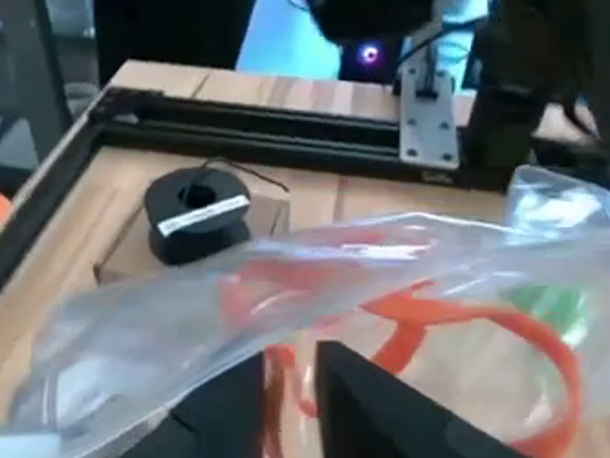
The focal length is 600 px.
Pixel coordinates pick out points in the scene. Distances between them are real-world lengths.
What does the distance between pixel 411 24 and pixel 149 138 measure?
41.8 cm

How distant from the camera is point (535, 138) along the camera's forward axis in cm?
56.0

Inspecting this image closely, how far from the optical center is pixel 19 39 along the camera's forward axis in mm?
1084

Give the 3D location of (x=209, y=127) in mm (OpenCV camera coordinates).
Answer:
(-95, -99, 584)

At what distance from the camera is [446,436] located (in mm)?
69

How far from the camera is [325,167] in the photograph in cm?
55.3

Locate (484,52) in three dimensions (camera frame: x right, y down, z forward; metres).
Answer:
(0.132, -0.131, 0.468)

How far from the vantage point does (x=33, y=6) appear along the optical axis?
40.97 inches

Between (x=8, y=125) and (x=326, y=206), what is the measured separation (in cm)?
195.2

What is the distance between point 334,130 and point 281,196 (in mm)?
102

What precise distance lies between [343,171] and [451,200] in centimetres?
9.8

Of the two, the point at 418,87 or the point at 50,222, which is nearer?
the point at 50,222

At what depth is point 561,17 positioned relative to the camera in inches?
5.62

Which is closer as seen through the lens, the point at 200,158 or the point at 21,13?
the point at 200,158

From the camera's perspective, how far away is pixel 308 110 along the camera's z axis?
0.625 metres

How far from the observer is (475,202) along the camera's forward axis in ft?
1.743

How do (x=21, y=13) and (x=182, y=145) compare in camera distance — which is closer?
(x=182, y=145)
